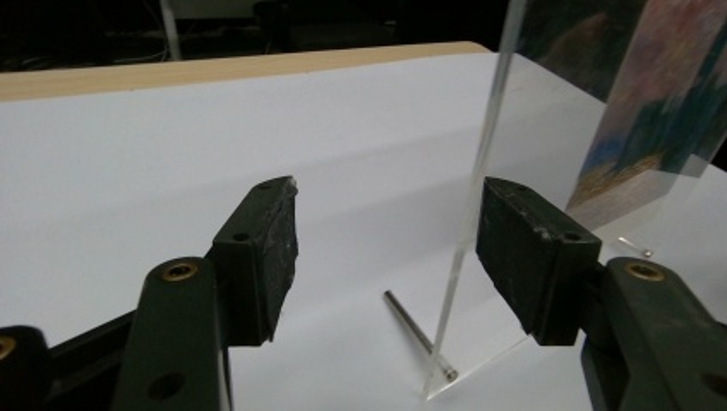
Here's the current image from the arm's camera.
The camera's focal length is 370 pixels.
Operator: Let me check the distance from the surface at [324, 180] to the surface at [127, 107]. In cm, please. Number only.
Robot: 21.5
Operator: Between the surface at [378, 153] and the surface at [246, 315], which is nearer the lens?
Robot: surface at [246, 315]
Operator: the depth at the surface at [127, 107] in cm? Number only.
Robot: 36.6
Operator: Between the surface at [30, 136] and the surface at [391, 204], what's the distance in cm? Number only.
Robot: 31.5
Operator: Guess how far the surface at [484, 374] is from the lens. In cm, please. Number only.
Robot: 22.7
